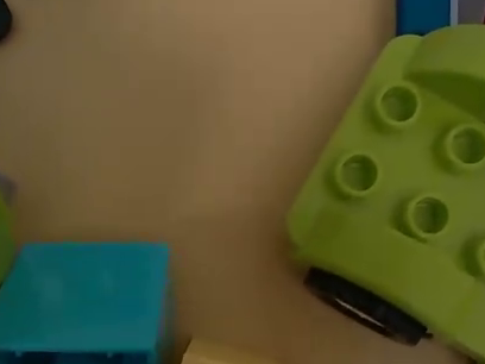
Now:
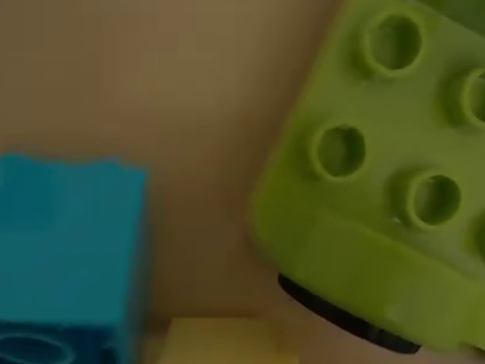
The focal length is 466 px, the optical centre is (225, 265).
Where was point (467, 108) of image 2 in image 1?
[451, 151]
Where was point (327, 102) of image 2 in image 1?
[350, 141]
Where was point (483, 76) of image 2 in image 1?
[463, 133]
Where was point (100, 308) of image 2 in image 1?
moved
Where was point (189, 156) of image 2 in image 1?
[238, 188]
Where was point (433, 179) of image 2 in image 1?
[427, 202]
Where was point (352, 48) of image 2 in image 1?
[369, 106]
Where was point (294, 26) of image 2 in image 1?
[324, 105]
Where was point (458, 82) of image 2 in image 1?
[444, 136]
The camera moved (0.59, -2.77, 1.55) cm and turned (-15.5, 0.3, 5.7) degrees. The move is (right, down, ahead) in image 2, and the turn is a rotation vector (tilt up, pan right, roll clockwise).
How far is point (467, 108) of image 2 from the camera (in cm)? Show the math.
Same point in image 1: (451, 151)
Lens distortion: small
Without the rotation = (451, 151) rotated by (15.5, -0.3, -5.7) degrees = (454, -21)
Disparity in y = -21 - 108 = -129 px
Pixels from centre = -21 - 265 = -286 px
Depth = (focal length · move down - pixels from centre · move ahead) / disparity = (466 · (-2.77) - (-286) · 1.55) / (-129) = (-1290.82 - (-443.3)) / (-129) = -847.52 / (-129) = 6.6 cm
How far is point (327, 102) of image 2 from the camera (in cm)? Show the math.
Same point in image 1: (350, 141)
Lens distortion: small
Without the rotation = (350, 141) rotated by (15.5, -0.3, -5.7) degrees = (341, -22)
Disparity in y = -22 - 102 = -124 px
Pixels from centre = -22 - 265 = -287 px
Depth = (focal length · move down - pixels from centre · move ahead) / disparity = (466 · (-2.77) - (-287) · 1.55) / (-124) = (-1290.82 - (-444.85)) / (-124) = -845.97 / (-124) = 6.8 cm
